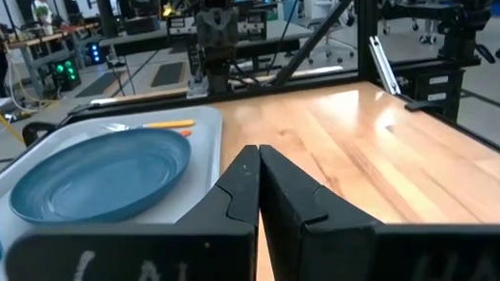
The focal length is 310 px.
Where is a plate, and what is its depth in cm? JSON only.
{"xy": [103, 176], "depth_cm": 49.1}
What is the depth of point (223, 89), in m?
0.768
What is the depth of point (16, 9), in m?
5.008
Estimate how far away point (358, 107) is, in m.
0.614
